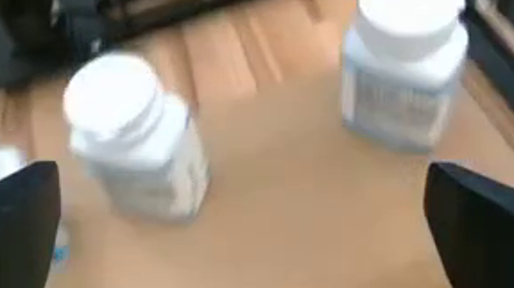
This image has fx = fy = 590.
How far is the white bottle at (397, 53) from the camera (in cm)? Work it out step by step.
Real span ≈ 5.0 cm
Opposite edges: (344, 40), (461, 69)
Span in the image = √((461 - 344)² + (69 - 40)²) = 121 px
Distance = focal length · real span / span in the image = 590 · 5.0 / 121 = 24.4 cm
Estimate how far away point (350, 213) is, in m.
0.277
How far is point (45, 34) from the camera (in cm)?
56.0
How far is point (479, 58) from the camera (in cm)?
47.6
